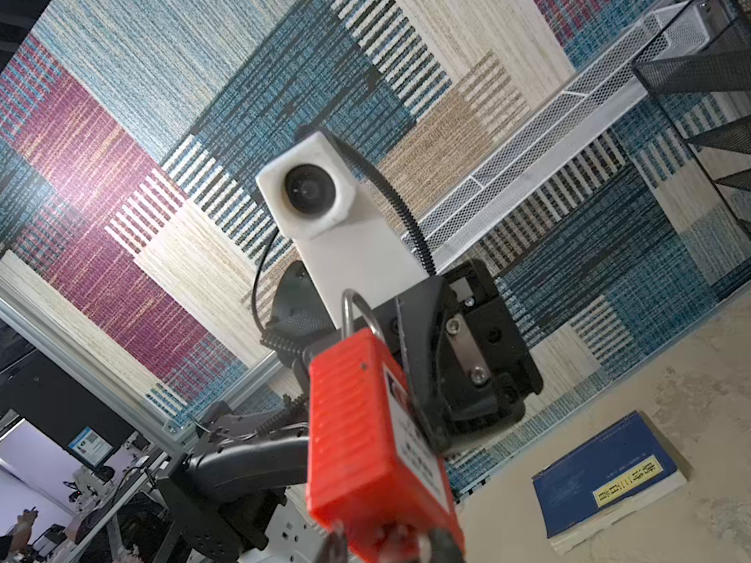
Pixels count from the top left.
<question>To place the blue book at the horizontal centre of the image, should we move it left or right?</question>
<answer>left</answer>
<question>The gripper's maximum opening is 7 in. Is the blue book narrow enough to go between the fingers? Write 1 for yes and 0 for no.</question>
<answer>1</answer>
